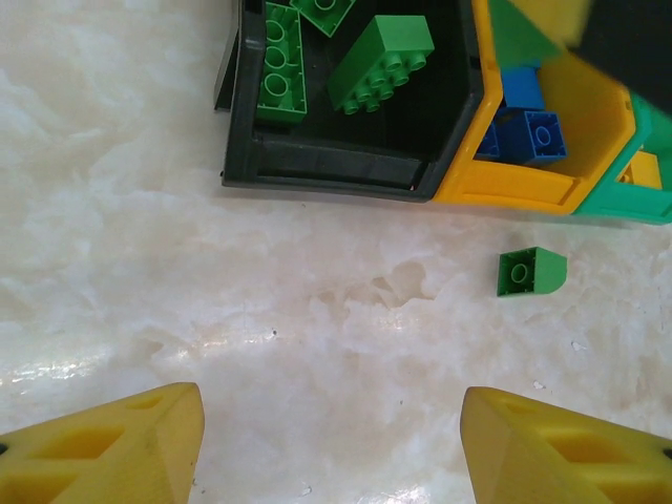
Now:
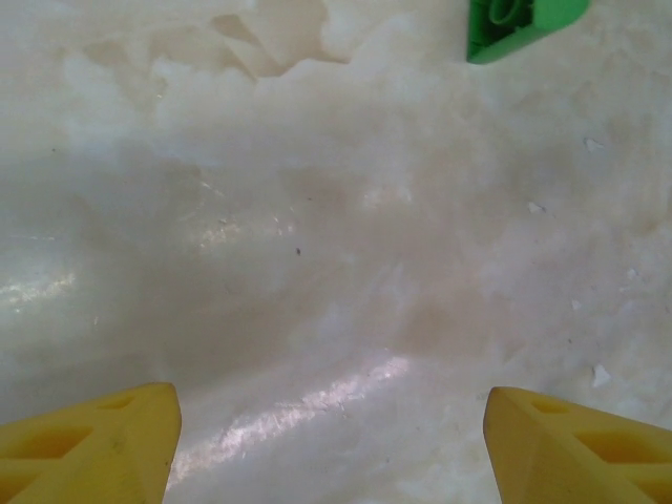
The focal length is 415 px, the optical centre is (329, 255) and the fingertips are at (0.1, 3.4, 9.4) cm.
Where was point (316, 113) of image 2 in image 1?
[416, 326]
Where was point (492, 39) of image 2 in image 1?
[512, 289]
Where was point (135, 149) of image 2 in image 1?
[333, 343]
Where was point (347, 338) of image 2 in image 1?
[422, 457]
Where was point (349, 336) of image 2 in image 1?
[423, 456]
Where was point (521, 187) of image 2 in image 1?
[529, 372]
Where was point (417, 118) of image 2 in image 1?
[468, 329]
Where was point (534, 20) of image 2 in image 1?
[535, 290]
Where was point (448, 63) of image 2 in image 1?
[487, 298]
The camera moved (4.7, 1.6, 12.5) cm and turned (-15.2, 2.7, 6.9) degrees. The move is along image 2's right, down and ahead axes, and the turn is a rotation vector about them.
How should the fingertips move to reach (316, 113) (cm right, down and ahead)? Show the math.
Match in image 1: (416, 326)
Lens distortion: small
With the camera's turn undone = (416, 326) rotated by (15.2, -2.7, -6.9) degrees = (396, 206)
Parallax in y = 206 − 113 = 93 px
Pixels from centre = 206 − 255 = -49 px
Depth = (focal length × move down − pixels from centre × move ahead) ÷ parallax = (415 × 1.6 − (-49) × 12.5) ÷ 93 = (664 − (-612.5)) ÷ 93 = 1276.5 ÷ 93 = 13.7 cm
Right of the camera = (x − centre x) × depth ÷ focal length = (316 − 329) × 13.7 ÷ 415 = -0.4 cm
Down from the camera = (y − centre y) × depth ÷ focal length = (113 − 255) × 13.7 ÷ 415 = -4.7 cm
Offset = (right, down, depth) − fingertips = (-0.4, -4.7, 13.7) − (0.1, 3.4, 9.4) = (-0.5, -8.1, 4.3) cm
Is that point where the fingertips would close? no
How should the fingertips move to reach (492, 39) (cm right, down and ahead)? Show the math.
Match in image 1: (512, 289)
Lens distortion: small
With the camera's turn undone = (512, 289) rotated by (15.2, -2.7, -6.9) degrees = (489, 157)
Parallax in y = 157 − 39 = 118 px
Pixels from centre = 157 − 255 = -98 px
Depth = (focal length × move down − pixels from centre × move ahead) ÷ parallax = (415 × 1.6 − (-98) × 12.5) ÷ 118 = (664 − (-1225)) ÷ 118 = 1889 ÷ 118 = 16.0 cm
Right of the camera = (x − centre x) × depth ÷ focal length = (492 − 329) × 16.0 ÷ 415 = 6.3 cm
Down from the camera = (y − centre y) × depth ÷ focal length = (39 − 255) × 16.0 ÷ 415 = -8.3 cm
Offset = (right, down, depth) − fingertips = (6.3, -8.3, 16.0) − (0.1, 3.4, 9.4) = (6.2, -11.7, 6.6) cm
Is that point where the fingertips would close? no
